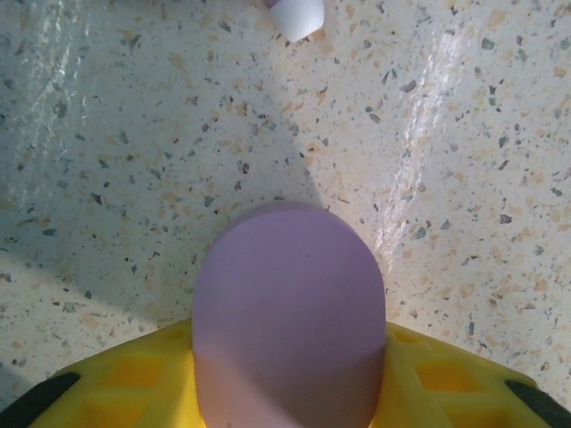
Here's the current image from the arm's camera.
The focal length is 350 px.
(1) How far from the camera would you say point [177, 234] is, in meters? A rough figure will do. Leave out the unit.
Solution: 0.09
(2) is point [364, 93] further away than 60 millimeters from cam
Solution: yes
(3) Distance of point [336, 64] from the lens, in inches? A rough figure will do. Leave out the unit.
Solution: 3
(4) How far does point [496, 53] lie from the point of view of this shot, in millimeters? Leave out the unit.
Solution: 88
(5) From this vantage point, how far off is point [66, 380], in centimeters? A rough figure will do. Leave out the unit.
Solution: 6
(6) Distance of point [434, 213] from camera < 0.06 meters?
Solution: no
